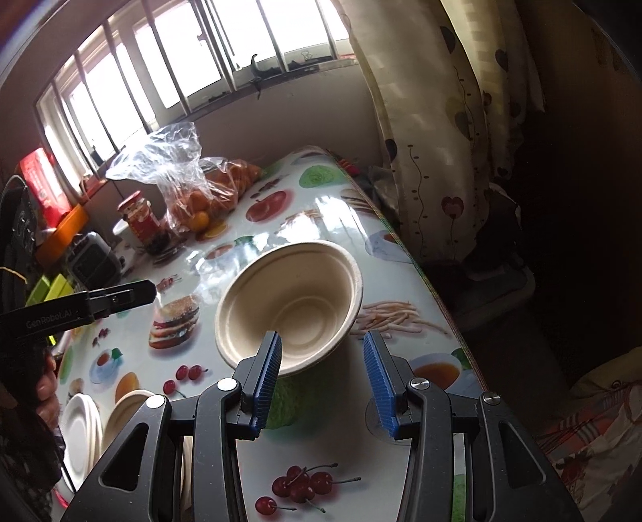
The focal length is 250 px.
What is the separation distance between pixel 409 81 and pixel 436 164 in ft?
0.491

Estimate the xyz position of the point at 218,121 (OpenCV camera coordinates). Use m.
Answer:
(-0.266, -0.397, 0.520)

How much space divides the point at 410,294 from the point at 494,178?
27.15 inches

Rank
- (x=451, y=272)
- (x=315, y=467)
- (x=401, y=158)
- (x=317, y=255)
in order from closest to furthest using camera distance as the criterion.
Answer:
(x=315, y=467) → (x=317, y=255) → (x=401, y=158) → (x=451, y=272)

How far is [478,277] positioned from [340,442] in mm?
575

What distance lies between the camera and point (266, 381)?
84 millimetres

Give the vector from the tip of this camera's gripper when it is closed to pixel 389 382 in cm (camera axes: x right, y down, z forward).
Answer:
(2.3, 0.2, -5.2)

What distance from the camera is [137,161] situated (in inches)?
15.53

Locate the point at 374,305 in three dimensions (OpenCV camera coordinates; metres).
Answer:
(0.048, 0.029, 0.217)

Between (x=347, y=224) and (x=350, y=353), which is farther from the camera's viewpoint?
(x=347, y=224)

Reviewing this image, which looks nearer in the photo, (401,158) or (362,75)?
(401,158)

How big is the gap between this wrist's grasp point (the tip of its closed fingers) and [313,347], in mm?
85

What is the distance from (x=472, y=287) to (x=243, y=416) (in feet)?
2.077

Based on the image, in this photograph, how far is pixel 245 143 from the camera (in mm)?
570

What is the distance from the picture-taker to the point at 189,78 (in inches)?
18.22

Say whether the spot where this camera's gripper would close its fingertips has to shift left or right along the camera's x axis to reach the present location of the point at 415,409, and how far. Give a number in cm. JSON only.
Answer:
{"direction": "right", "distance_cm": 3.0}

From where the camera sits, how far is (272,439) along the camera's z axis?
0.535 feet

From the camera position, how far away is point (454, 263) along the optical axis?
0.434m

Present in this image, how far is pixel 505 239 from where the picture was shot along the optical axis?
0.474 metres

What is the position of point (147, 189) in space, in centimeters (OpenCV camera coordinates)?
(-54.4, -26.4, 60.8)

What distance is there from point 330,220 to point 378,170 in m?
0.423

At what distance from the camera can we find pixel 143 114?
465 mm

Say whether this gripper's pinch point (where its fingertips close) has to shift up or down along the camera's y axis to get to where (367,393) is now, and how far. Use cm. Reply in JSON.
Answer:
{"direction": "down", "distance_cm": 5.3}

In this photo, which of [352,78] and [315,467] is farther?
[352,78]

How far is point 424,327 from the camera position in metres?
0.187

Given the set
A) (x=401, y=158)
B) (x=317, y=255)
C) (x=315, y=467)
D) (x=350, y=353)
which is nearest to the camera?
(x=315, y=467)

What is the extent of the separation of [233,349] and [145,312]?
0.251m
